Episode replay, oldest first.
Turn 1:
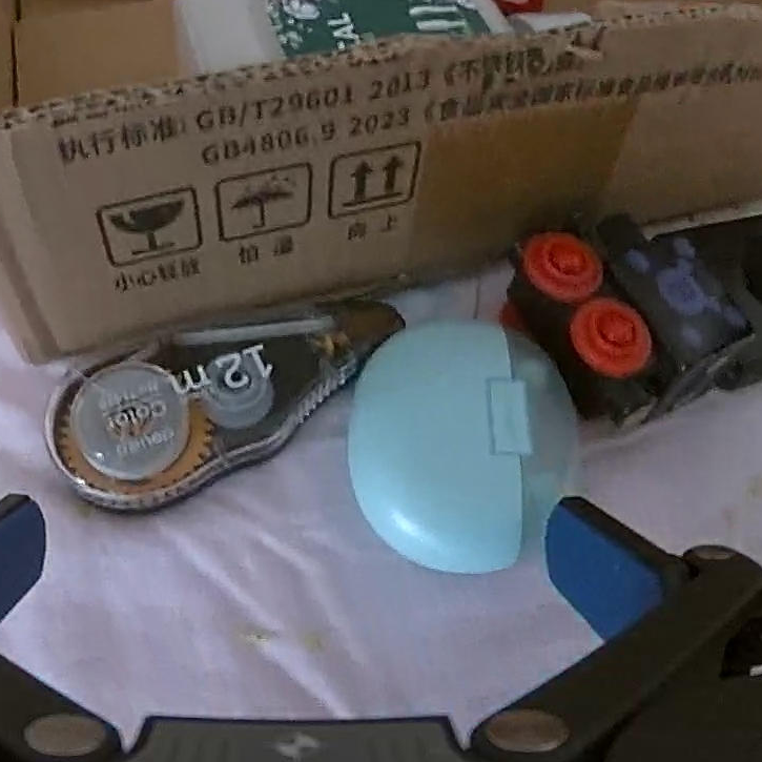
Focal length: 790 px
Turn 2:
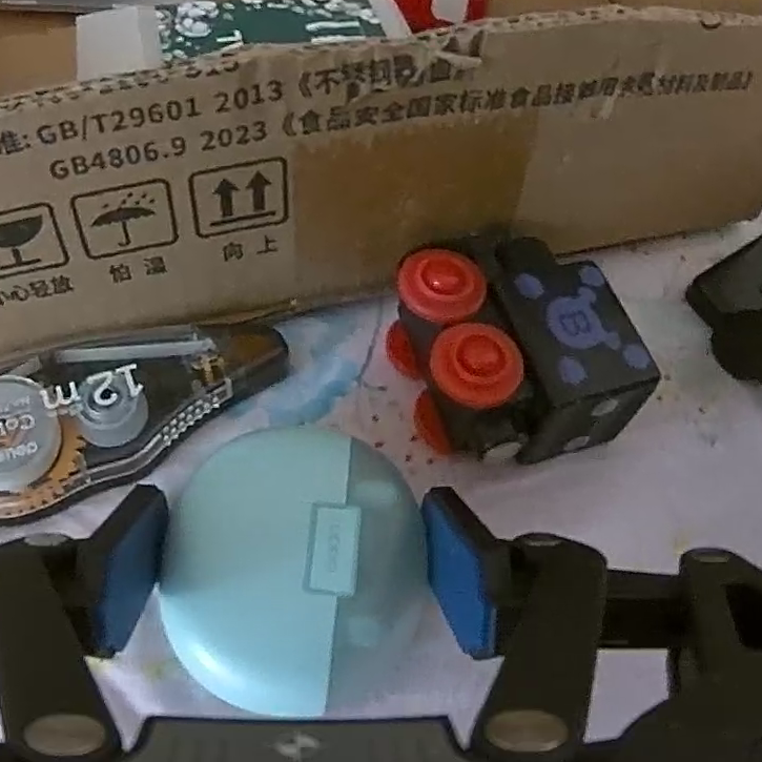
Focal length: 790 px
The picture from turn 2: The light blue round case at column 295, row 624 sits 12.7 centimeters from the camera.
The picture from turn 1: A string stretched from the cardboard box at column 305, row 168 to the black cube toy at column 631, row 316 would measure 8.1 centimeters.
